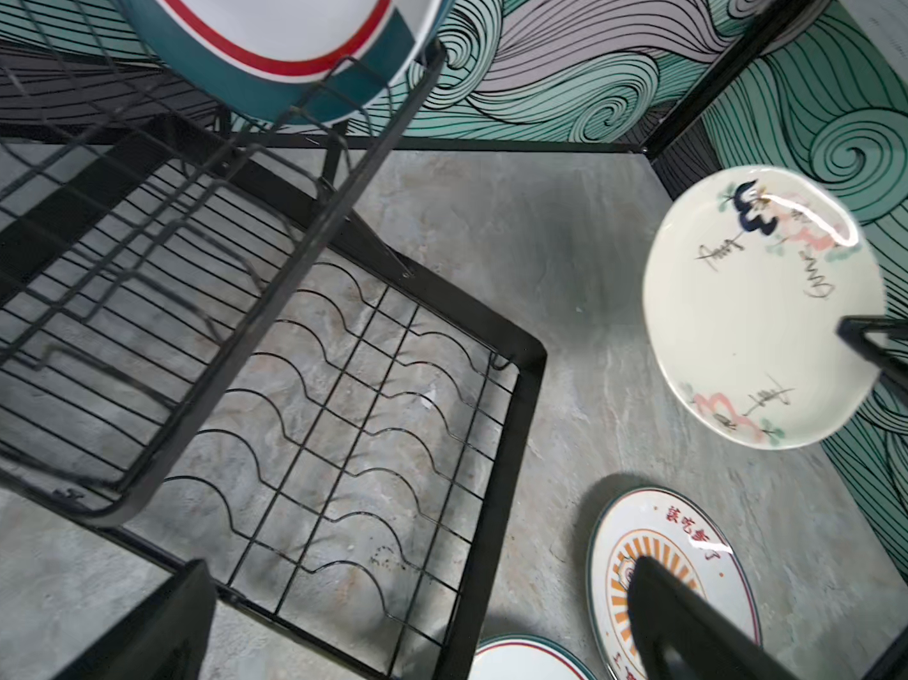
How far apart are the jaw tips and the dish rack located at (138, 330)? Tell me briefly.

Right now, the dish rack located at (138, 330) is 0.343 m from the gripper tips.

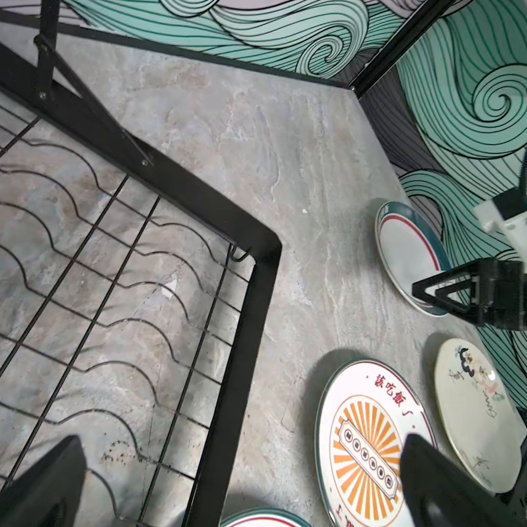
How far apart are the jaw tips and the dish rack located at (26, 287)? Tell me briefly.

Right now, the dish rack located at (26, 287) is 0.228 m from the gripper tips.

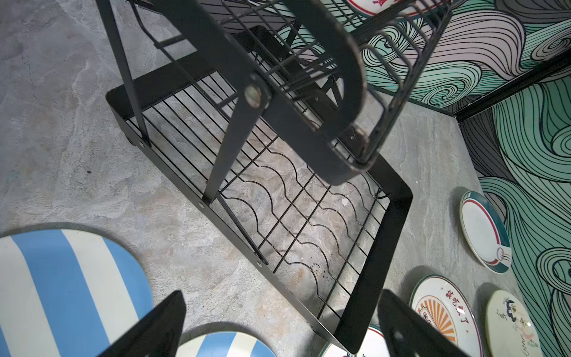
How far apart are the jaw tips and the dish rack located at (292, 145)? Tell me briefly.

Right now, the dish rack located at (292, 145) is 0.066 m from the gripper tips.

